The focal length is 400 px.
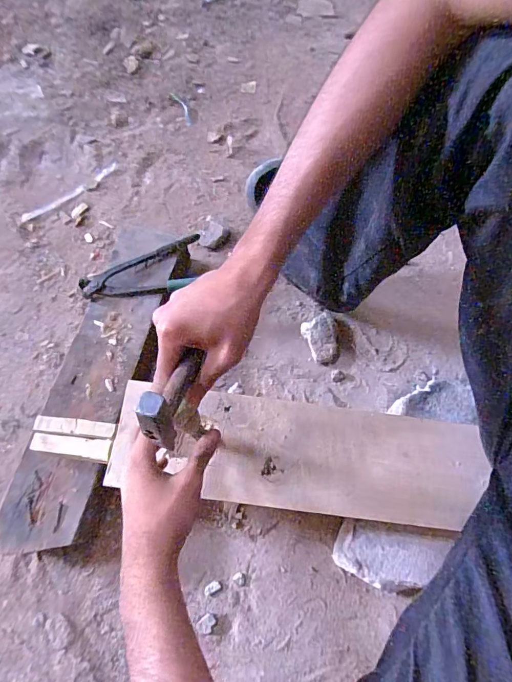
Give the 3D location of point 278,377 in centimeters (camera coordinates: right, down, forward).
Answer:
(4.0, 6.4, 70.7)

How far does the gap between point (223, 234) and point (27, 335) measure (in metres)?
0.404

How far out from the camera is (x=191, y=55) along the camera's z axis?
39.44 inches

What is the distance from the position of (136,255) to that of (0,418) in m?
0.355

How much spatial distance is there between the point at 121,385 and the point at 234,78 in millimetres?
795

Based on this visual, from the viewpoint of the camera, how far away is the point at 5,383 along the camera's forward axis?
702mm

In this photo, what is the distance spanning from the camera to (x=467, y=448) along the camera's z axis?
538 millimetres

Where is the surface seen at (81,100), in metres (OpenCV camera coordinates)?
(-0.407, -0.562, 0.945)

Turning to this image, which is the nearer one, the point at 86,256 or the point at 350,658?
the point at 350,658

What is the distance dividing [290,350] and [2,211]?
66.6 cm

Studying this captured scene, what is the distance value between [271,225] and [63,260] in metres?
0.606

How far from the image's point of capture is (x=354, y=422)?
21.63 inches

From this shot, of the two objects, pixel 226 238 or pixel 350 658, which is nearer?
pixel 350 658

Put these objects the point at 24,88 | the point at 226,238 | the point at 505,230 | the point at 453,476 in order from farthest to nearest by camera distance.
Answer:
the point at 24,88 → the point at 226,238 → the point at 453,476 → the point at 505,230

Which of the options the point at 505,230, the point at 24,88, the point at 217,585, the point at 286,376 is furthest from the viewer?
the point at 24,88

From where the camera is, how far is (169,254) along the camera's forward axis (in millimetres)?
707

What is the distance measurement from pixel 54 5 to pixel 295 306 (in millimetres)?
1051

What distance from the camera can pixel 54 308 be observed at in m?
0.752

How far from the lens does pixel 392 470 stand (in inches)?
21.07

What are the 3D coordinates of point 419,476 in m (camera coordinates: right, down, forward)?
(0.215, 0.178, 0.533)

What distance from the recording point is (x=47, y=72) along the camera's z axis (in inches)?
38.13

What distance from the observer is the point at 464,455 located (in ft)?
1.760

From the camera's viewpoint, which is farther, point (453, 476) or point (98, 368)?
point (98, 368)
